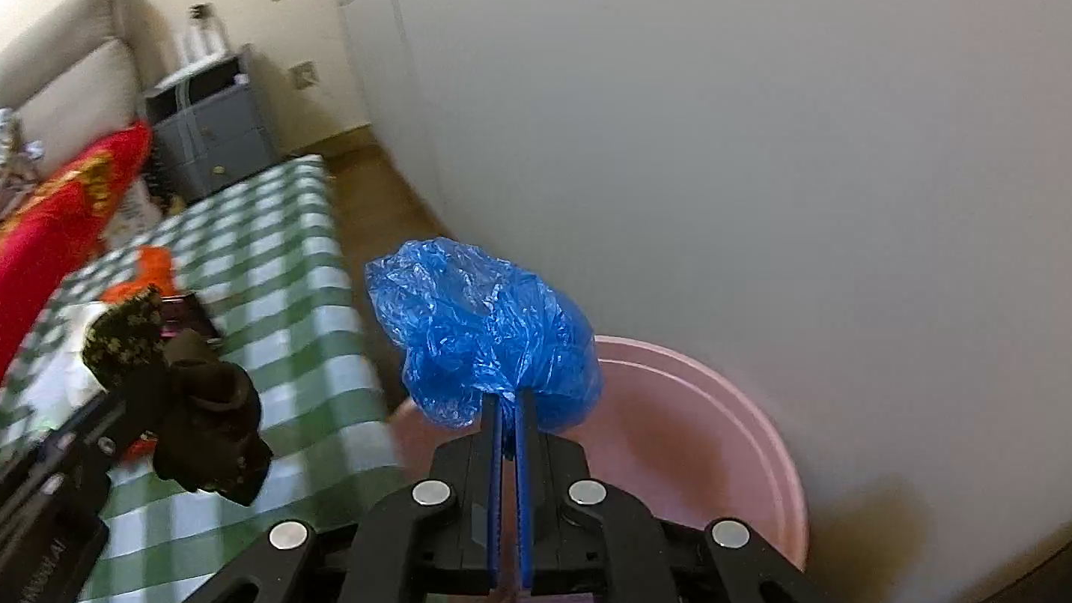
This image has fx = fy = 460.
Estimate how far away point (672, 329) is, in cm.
30.2
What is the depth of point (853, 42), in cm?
10.9
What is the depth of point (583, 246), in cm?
38.1
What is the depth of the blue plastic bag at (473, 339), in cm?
13.5
